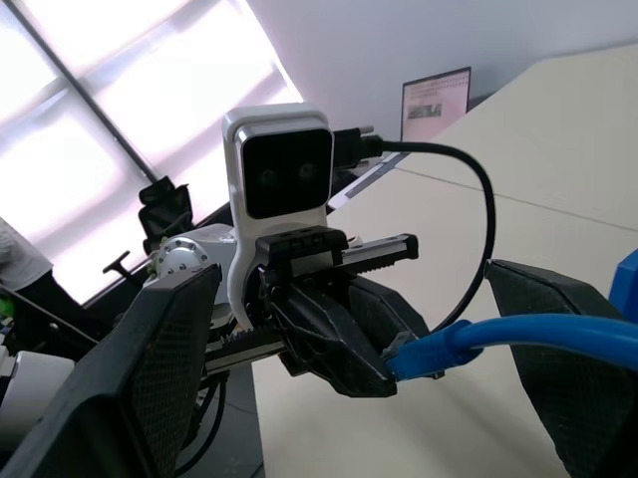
Question: distance from camera to the point at (587, 385)?
A) 9.3 cm
B) 6.6 cm
C) 4.6 cm
Answer: B

Question: distance from camera to the point at (567, 441)?
A) 7.2 cm
B) 3.8 cm
C) 13.7 cm
Answer: A

Question: distance from camera to the point at (271, 134)?
A) 9.2 cm
B) 15.9 cm
C) 27.3 cm
Answer: B

Question: distance from camera to the point at (561, 426)?
A) 7.3 cm
B) 11.8 cm
Answer: A

Question: distance from camera to the point at (261, 127)?
A) 47.4 cm
B) 9.3 cm
C) 16.0 cm
D) 27.5 cm
Answer: C

